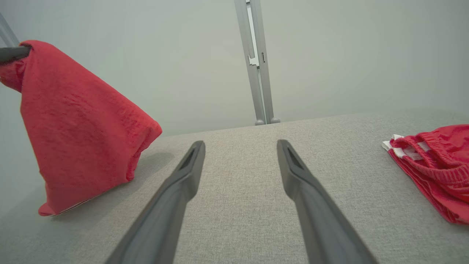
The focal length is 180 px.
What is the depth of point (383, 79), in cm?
61.3
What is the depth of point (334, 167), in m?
0.283
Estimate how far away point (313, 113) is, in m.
0.725
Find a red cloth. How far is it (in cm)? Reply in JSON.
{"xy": [92, 131], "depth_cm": 30.2}
